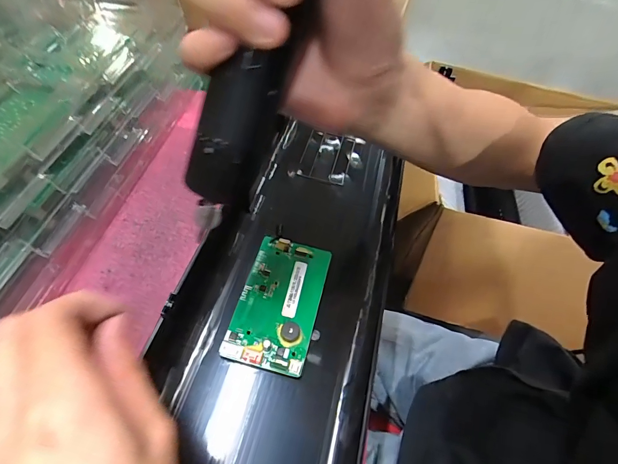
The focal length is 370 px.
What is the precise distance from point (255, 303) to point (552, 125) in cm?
28.7

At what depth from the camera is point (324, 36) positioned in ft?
0.557

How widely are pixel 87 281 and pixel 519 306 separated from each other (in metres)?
0.756

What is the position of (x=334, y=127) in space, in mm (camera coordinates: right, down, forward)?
(14, -58, 205)

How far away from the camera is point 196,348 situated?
0.866ft

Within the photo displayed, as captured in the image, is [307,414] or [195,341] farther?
[307,414]

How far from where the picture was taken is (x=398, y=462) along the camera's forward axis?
41.9 centimetres

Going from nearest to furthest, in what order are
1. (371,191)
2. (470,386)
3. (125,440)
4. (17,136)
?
(125,440) < (17,136) < (371,191) < (470,386)

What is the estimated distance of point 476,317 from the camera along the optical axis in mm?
772

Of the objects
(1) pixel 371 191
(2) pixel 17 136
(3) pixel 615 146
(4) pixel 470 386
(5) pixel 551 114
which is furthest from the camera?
(5) pixel 551 114

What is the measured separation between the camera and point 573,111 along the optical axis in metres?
1.003

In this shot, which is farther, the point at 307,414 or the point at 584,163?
the point at 307,414

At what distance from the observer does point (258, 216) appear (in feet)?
1.124

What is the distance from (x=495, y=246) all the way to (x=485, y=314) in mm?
151

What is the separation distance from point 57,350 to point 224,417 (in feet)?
0.713

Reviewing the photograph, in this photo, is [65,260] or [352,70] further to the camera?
[65,260]

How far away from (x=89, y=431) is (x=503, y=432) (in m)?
0.410

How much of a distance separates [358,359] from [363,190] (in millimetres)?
167

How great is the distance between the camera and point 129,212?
33.7cm

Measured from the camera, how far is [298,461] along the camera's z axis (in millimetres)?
293

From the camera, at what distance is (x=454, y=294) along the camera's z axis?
767mm

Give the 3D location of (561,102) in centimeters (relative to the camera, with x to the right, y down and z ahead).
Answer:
(69.1, -35.5, 100.6)

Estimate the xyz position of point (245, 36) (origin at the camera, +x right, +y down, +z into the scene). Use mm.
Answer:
(-24, -75, 142)
